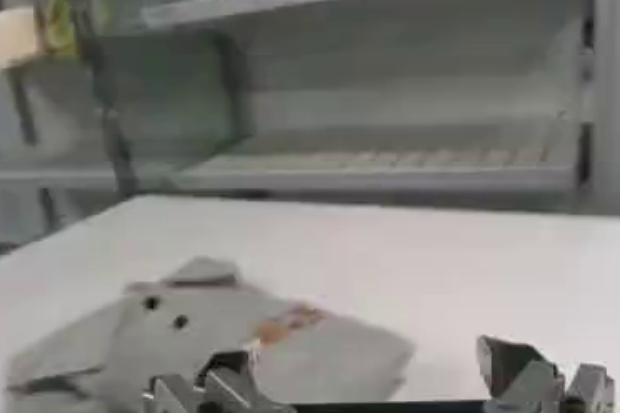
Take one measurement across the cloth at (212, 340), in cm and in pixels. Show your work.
Real size ≈ 28.0 cm
Endpoints: (9, 371), (355, 319)
Size in pixels = √((355 - 9)² + (371 - 319)²) = 350 px
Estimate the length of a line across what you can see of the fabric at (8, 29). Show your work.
Real size ≈ 13.9 cm
Endpoints: (3, 10), (18, 63)
Size in pixels = √((18 - 3)² + (63 - 10)²) = 55 px
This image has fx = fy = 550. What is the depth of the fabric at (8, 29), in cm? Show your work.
Depth = focal length · real size / size in pixels = 550 · 13.9 / 55 = 139.0 cm
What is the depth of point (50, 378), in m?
0.413
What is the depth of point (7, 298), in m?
0.626
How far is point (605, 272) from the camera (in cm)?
49.2
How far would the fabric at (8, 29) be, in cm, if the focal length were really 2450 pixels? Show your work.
Depth = focal length · real size / size in pixels = 2450 · 13.9 / 55 = 619.2 cm
